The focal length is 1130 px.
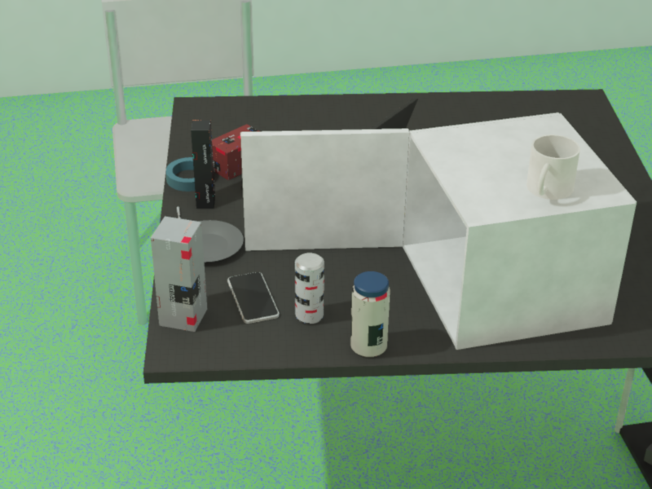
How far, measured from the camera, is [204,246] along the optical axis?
7.647ft

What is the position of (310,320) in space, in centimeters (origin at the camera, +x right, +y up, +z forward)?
(-3.0, -14.3, 212.6)

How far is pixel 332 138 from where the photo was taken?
2.18m

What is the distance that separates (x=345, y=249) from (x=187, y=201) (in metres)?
0.39

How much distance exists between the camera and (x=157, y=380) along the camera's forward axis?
203.8 centimetres

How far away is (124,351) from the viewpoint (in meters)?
3.23

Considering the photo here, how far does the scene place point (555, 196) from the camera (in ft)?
6.52

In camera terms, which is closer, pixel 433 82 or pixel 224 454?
pixel 224 454

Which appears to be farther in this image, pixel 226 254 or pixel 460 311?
pixel 226 254

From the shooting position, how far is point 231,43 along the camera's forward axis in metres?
3.29

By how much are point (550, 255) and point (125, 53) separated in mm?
1674

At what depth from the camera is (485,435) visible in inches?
116.94

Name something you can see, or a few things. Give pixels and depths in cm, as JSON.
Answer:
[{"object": "phone", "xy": [253, 297], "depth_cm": 218.7}, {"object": "jar", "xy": [370, 314], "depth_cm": 199.7}]

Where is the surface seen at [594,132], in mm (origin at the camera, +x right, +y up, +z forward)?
(649, 271, 2733)

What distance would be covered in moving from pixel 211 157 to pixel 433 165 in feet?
1.77

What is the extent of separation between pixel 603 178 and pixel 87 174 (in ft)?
7.76

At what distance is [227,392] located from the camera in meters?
3.10

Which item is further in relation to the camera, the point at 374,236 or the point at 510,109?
the point at 510,109
